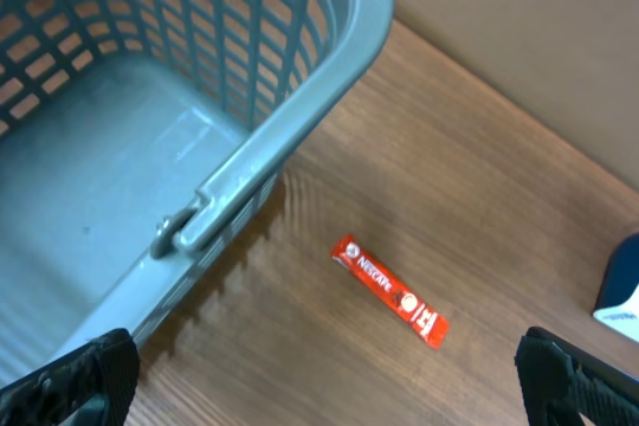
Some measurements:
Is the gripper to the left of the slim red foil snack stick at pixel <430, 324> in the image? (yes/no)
yes
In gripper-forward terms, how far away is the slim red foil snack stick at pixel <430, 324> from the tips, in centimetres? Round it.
roughly 25 cm
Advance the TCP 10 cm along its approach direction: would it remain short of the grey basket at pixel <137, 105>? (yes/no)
yes
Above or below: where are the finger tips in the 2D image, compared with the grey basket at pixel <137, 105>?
below
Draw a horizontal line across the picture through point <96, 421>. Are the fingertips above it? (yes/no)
yes
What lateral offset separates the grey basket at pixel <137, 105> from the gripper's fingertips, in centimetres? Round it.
20 cm left
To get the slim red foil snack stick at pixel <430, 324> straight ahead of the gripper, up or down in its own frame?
down
